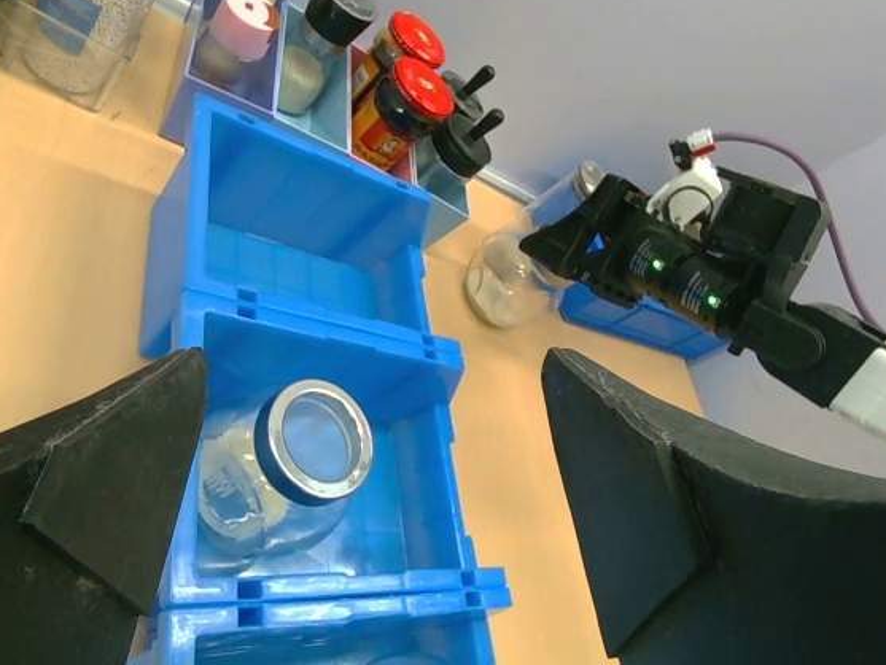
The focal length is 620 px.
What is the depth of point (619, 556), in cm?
10.4
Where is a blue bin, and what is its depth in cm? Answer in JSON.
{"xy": [264, 212], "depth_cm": 49.4}
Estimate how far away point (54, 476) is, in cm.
8.4
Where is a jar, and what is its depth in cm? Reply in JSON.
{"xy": [411, 101], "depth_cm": 52.8}
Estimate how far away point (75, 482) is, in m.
0.09
